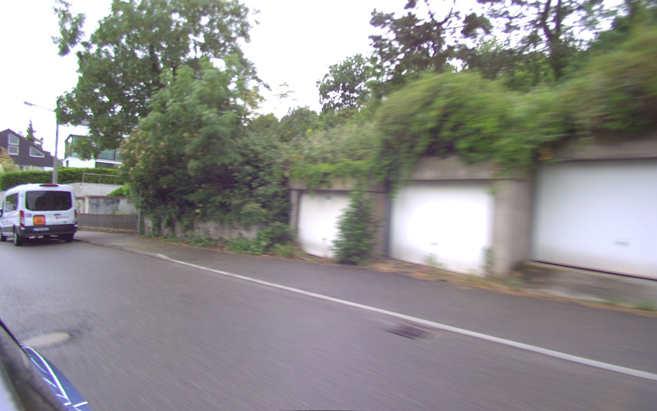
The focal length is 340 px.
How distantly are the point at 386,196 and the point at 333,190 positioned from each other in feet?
5.87

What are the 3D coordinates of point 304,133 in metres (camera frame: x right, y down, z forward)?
(-0.76, -2.81, 13.96)

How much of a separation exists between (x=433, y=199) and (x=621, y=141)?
3.63 m

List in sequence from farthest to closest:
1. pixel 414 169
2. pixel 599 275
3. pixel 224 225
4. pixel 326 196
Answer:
pixel 224 225 → pixel 326 196 → pixel 414 169 → pixel 599 275

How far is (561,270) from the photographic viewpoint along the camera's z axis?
7.05m

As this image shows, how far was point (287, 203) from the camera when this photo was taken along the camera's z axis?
1183 cm

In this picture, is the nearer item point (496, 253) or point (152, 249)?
point (496, 253)

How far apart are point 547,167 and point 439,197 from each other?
2.30m

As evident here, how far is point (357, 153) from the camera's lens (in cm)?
1085

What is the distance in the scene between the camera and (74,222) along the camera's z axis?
594 inches

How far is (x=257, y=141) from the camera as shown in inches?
495

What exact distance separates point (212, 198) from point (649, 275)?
1185 cm

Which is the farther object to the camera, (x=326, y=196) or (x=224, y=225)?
(x=224, y=225)

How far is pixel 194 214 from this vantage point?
1378cm

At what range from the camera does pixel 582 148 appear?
6.64m

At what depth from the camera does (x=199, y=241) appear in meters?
12.9

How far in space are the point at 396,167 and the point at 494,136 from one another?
251cm

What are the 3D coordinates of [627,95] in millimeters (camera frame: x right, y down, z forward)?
(5036, -1743, 5649)

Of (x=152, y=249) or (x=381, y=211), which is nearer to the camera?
(x=381, y=211)

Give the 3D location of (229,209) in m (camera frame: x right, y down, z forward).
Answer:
(-3.53, 0.17, 12.75)

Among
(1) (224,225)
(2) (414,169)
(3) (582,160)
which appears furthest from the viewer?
(1) (224,225)

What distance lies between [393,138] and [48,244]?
15395mm

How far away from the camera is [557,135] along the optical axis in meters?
6.62
